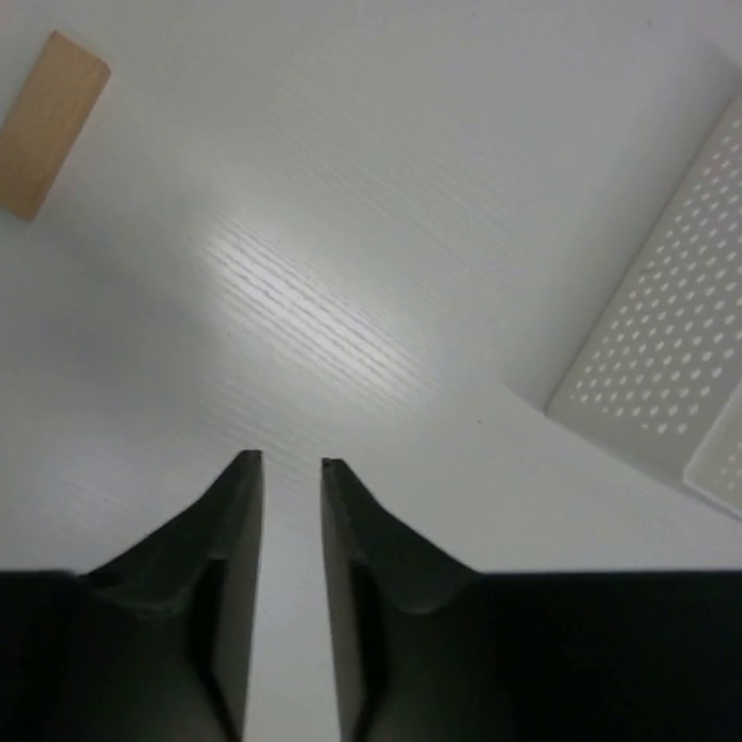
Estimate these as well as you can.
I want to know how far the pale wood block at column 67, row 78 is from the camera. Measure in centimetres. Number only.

24.7

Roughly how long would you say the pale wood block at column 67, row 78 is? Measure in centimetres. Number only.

7.2

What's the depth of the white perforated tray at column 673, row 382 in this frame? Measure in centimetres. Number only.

27.2

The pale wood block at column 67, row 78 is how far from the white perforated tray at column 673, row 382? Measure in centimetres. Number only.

29.3

